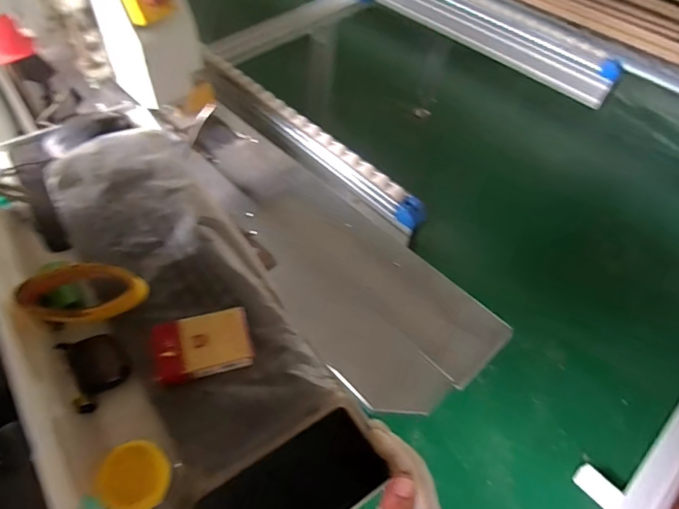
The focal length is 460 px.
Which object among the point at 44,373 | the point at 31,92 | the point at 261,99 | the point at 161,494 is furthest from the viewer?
the point at 31,92

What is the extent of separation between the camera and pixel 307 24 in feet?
4.815

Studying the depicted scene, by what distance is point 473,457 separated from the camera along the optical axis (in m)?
1.446

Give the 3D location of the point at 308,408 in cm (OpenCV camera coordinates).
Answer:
(-3.0, 14.7, 43.6)

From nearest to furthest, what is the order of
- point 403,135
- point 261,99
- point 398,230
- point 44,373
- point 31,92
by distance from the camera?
point 44,373 < point 398,230 < point 261,99 < point 31,92 < point 403,135

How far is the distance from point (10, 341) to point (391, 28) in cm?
201.0

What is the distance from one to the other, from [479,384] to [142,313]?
4.351 feet

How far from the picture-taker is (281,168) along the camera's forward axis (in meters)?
0.879

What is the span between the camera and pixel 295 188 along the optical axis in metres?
0.874

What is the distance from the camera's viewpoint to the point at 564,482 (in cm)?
139.4

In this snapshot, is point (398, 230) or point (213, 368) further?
point (398, 230)

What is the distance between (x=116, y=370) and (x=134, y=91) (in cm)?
68.6

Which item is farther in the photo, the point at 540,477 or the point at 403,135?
the point at 403,135

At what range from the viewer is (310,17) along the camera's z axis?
1475 mm

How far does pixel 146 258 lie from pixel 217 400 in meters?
0.186

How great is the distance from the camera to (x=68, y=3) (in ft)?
2.534

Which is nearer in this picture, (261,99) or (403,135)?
(261,99)

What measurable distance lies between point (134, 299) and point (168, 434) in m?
0.141

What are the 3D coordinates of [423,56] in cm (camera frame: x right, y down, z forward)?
(37.0, -88.6, 209.0)

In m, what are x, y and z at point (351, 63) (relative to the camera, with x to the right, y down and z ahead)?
(0.049, -0.866, 2.097)

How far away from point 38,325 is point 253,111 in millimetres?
624

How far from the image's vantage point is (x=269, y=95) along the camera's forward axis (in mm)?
982

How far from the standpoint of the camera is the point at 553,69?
1358 millimetres
